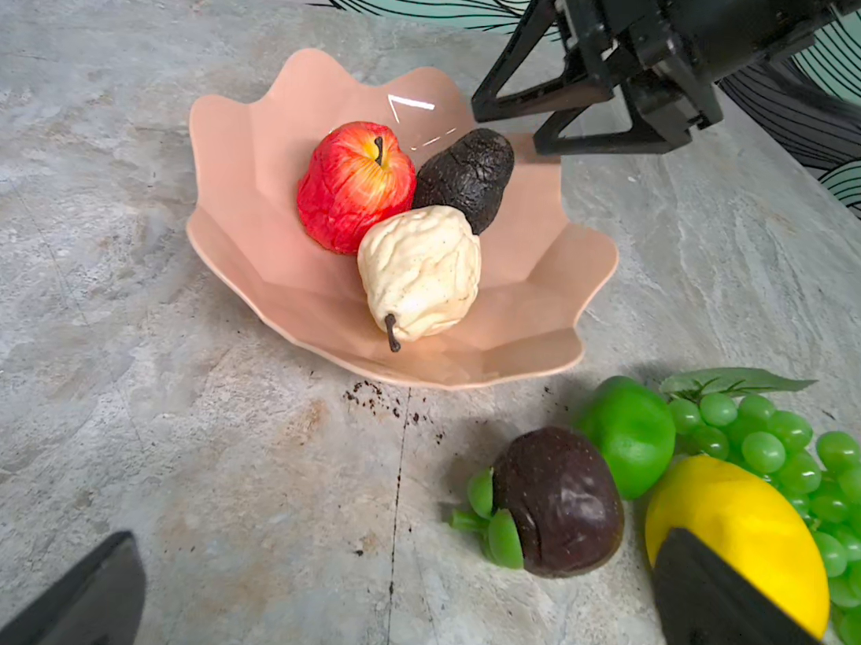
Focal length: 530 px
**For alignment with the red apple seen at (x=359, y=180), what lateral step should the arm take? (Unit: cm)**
left: 1.8

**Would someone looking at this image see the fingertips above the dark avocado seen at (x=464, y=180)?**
No.

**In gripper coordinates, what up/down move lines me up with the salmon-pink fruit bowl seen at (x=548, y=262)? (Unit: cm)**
down: 7.2

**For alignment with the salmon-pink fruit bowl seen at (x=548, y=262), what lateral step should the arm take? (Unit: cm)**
right: 10.0

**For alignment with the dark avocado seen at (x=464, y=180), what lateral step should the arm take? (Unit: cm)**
right: 4.3

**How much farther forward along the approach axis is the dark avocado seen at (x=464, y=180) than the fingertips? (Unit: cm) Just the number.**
23.4

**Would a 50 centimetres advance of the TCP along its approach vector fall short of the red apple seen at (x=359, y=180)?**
No.

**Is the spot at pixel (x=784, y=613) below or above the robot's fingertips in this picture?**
Below.

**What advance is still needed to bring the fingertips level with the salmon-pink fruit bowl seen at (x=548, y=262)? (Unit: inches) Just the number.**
9.3

